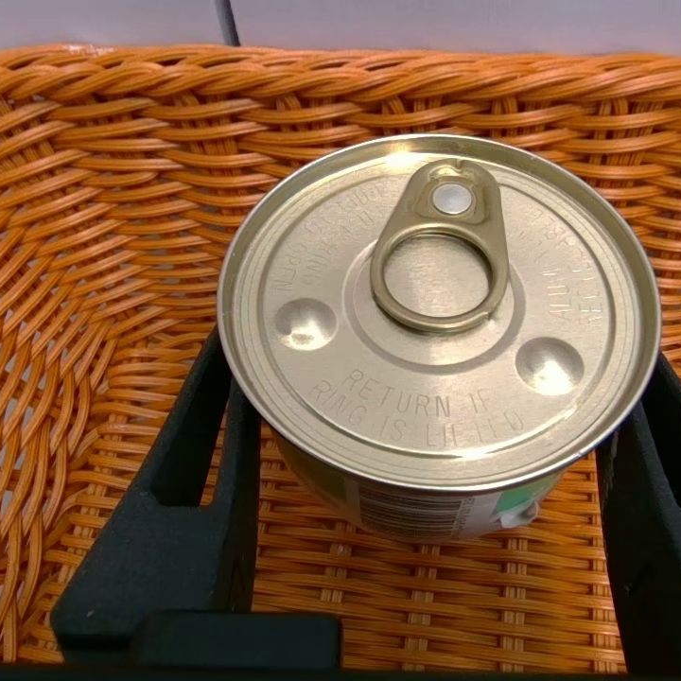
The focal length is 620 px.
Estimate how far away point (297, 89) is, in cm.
14.4
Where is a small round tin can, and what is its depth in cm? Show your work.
Pixel: (438, 294)
Edges: (281, 183), (581, 456)
Apparent size = sqrt((581 - 281)**2 + (456 - 183)**2) = 406 px
Actual size ~ 6.6 cm
Depth = focal length * actual size / apparent size = 620 * 6.6 / 406 = 10.1 cm
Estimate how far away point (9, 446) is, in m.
0.165
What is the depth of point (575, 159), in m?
0.151
